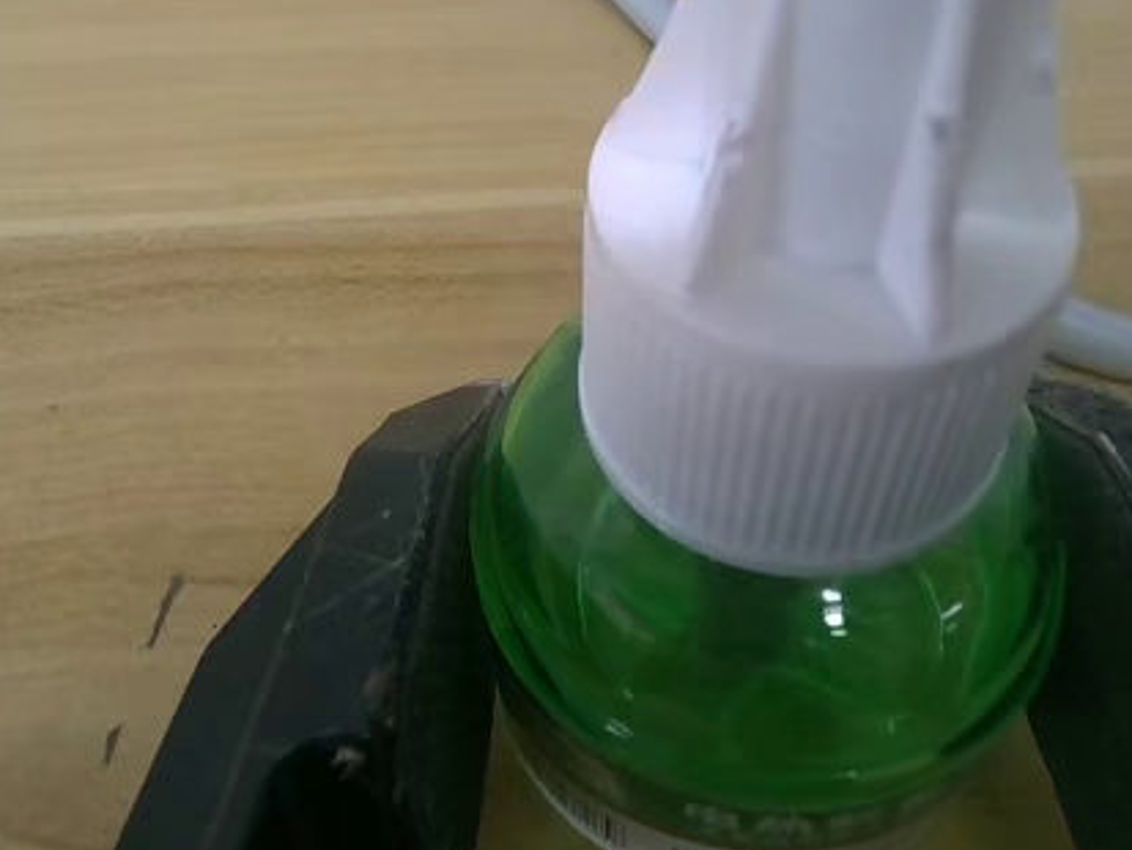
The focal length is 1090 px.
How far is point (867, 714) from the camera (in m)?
0.068
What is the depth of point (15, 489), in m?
0.106
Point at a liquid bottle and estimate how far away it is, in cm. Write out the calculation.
Location: (768, 560)
Endpoints: (585, 283), (1059, 303)
Size in the image = sqrt((1059 - 585)^2 + (303 - 283)^2) = 474 px
Physical size: about 2.6 cm
Distance from the camera = focal length * physical size / size in the image = 1090 * 2.6 / 474 = 6.0 cm
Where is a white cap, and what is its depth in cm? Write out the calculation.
Location: (829, 250)
Endpoints: (606, 127), (1056, 137)
Size in the image = sqrt((1056 - 606)^2 + (137 - 127)^2) = 450 px
Physical size: about 2.5 cm
Distance from the camera = focal length * physical size / size in the image = 1090 * 2.5 / 450 = 6.1 cm
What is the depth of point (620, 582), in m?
0.068
